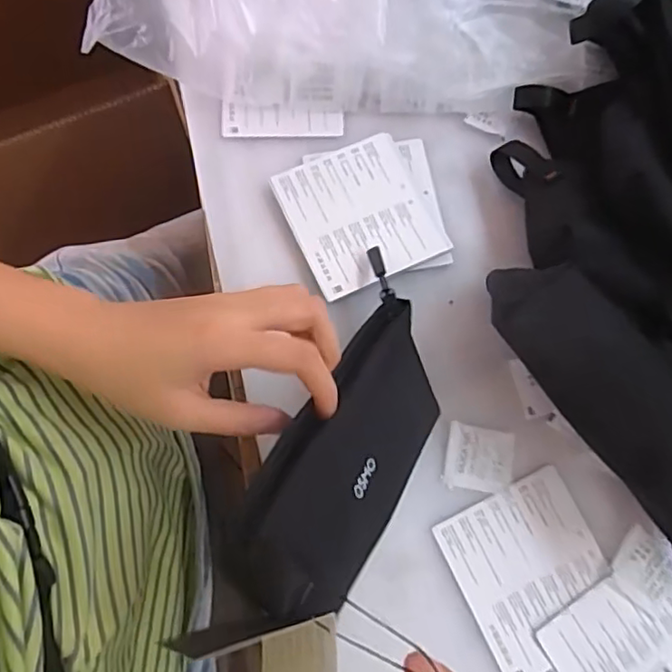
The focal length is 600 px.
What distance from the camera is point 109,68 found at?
3.251 feet

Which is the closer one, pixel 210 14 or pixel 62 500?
pixel 62 500

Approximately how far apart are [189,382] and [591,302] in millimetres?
210

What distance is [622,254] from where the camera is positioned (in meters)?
0.366

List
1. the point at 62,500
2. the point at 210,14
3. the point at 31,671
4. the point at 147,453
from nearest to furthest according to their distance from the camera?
the point at 31,671 < the point at 62,500 < the point at 147,453 < the point at 210,14

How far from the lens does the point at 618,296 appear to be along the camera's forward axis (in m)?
0.379

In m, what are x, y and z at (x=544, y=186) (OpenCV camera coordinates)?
(0.137, -0.099, 0.397)

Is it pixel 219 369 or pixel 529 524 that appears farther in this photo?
pixel 529 524

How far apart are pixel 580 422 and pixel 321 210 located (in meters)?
0.209

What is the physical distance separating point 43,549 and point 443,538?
0.227m

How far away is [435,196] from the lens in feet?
1.421

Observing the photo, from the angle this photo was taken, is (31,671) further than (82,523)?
No

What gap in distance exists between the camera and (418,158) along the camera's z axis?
17.19 inches

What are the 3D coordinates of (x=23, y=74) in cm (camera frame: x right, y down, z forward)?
(-53.7, -44.8, 98.3)

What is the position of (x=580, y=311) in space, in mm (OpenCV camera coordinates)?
(127, -13, 320)

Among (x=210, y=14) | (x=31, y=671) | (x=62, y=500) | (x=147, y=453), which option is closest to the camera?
(x=31, y=671)

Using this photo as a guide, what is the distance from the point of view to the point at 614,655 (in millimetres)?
379

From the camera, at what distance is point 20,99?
3.294 ft

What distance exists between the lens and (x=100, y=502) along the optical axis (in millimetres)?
320

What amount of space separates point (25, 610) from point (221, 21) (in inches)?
14.07

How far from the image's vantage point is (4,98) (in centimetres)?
100.3

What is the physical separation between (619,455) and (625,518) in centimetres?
7.6

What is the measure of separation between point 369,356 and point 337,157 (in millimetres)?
156
